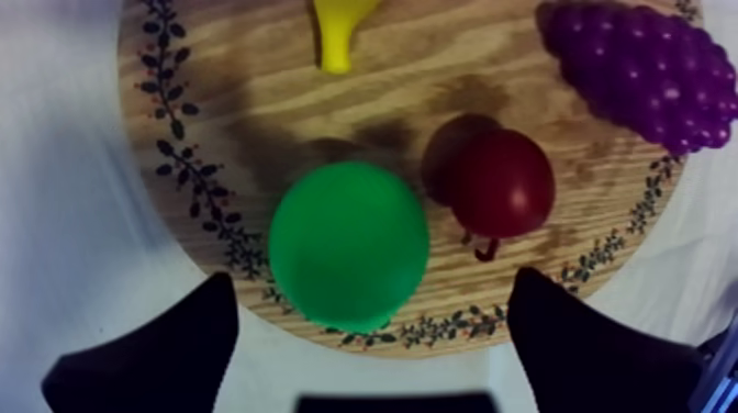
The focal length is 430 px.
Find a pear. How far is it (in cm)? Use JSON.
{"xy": [347, 244], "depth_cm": 15.7}
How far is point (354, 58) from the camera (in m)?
0.18
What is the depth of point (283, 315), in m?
0.22
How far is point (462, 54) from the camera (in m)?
0.19
